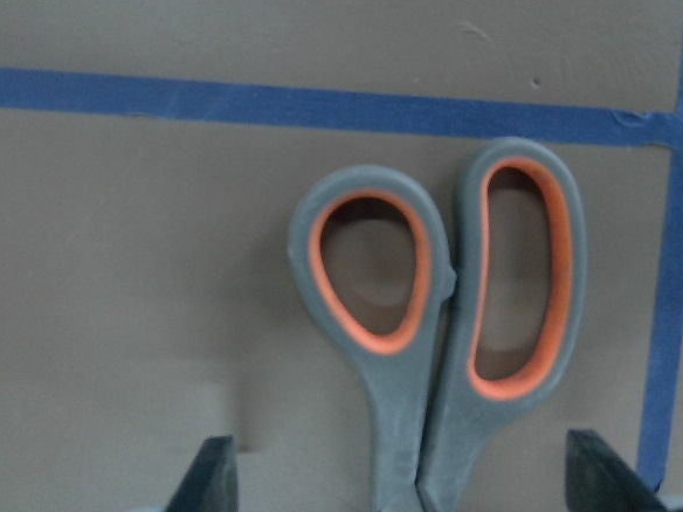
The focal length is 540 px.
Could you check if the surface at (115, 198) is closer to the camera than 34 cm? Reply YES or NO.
YES
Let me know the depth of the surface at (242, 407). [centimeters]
Roughly 15.2 cm
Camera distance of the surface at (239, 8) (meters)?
Roughly 0.139 m
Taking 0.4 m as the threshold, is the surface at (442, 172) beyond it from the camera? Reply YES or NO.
NO
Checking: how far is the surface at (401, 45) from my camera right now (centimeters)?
Roughly 14.2 cm
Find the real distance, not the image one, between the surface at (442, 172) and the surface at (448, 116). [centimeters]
Roughly 1.5 cm
